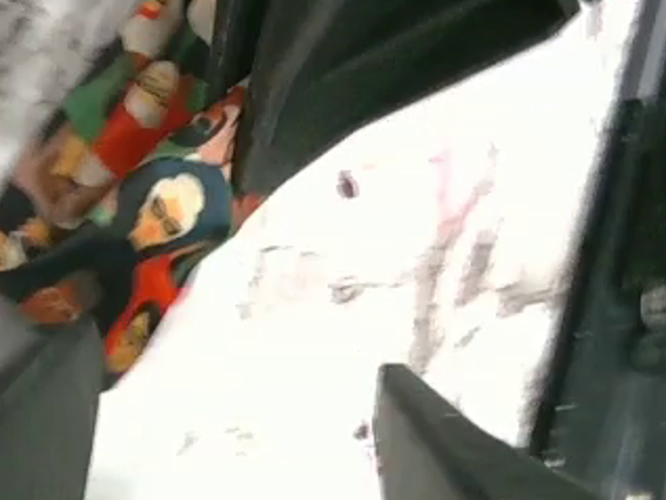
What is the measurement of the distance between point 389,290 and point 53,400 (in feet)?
0.569

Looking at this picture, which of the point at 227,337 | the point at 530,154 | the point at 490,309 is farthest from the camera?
the point at 530,154

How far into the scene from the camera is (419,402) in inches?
5.19

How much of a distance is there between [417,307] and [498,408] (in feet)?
0.220

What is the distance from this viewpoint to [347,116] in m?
0.184

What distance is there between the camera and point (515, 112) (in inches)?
13.78

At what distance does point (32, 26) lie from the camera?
18.6cm

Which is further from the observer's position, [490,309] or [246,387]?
[490,309]

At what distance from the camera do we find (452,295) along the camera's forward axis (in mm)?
309

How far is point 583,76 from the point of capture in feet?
1.307

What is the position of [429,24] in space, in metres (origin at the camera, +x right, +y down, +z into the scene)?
(0.018, -0.044, 0.163)

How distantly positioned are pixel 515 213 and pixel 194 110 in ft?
0.593

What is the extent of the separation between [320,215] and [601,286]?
7.67 inches

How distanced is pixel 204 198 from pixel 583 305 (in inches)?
10.43

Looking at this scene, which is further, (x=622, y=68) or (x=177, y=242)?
(x=622, y=68)

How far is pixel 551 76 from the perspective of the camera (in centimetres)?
37.3

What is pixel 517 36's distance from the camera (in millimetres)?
173

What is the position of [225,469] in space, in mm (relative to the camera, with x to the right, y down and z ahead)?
(-29, 60, 223)

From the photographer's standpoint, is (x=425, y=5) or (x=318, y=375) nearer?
(x=425, y=5)

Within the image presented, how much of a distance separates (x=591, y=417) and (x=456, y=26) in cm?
26.5

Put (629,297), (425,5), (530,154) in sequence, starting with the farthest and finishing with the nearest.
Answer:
(629,297) → (530,154) → (425,5)

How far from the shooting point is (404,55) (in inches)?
6.93

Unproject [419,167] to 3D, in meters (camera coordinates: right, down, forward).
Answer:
(0.030, -0.029, 0.297)
